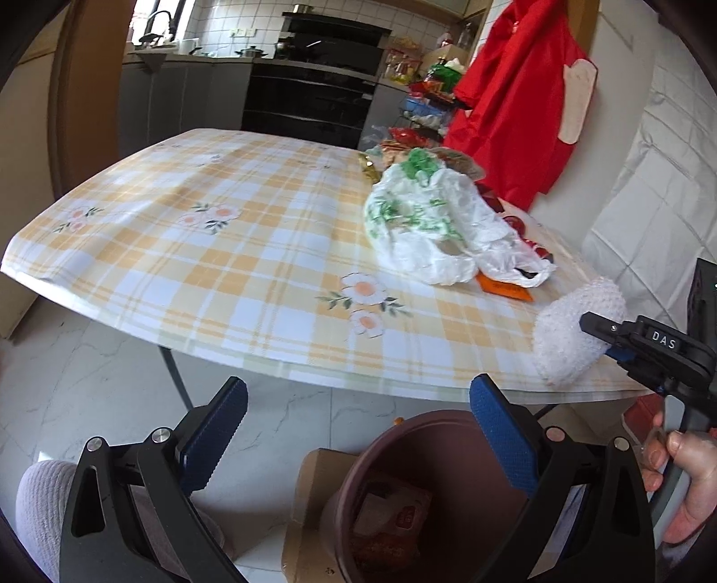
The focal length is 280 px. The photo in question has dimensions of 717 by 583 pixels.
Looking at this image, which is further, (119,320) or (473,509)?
(473,509)

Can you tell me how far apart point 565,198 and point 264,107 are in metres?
1.931

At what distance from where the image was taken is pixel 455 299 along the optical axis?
0.258m

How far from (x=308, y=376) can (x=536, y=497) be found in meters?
0.142

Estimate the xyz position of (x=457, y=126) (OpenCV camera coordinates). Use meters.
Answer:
(0.335, -0.556, 0.769)

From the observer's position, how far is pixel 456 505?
32.3cm

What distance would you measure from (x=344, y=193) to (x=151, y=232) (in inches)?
10.24

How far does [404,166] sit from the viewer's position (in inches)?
11.75

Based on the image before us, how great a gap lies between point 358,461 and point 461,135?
920 mm

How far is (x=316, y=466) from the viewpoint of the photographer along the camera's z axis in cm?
41.5

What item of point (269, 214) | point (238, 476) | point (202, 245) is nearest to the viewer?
point (202, 245)

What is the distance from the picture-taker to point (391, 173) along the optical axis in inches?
11.58

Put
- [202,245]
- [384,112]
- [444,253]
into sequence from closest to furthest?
1. [202,245]
2. [444,253]
3. [384,112]

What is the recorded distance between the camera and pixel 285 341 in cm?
17.1

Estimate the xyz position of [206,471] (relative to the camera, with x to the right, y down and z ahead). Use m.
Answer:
(-0.048, 0.056, 0.063)

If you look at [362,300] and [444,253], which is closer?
[362,300]

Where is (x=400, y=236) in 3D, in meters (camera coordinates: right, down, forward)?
(0.040, -0.052, 0.259)

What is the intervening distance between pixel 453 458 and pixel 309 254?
1.078 feet

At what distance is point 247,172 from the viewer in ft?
1.174

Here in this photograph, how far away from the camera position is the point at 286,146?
517mm

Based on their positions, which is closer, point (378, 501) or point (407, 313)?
point (407, 313)

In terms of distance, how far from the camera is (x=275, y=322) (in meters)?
0.180

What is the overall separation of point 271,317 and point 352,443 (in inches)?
21.11
